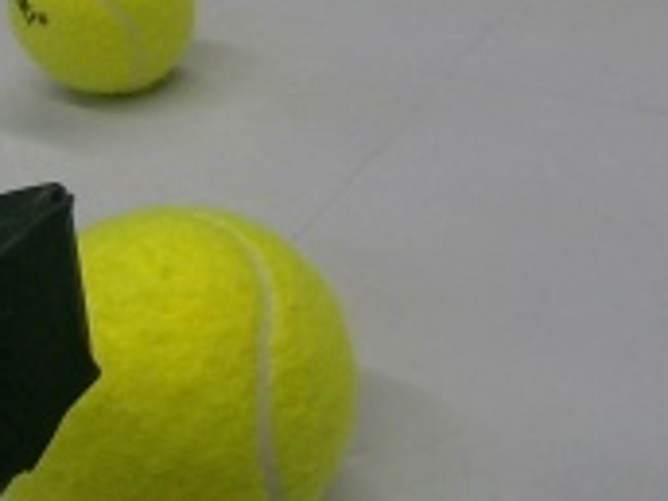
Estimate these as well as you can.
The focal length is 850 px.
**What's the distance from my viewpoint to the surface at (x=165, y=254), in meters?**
0.15 meters

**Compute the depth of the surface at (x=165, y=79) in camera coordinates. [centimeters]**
34 centimeters

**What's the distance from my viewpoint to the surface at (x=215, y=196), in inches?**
11 inches

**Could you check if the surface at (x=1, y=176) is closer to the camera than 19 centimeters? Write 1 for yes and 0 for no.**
0

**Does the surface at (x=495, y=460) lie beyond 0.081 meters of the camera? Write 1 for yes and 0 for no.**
1

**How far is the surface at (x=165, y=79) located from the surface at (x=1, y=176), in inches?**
3 inches

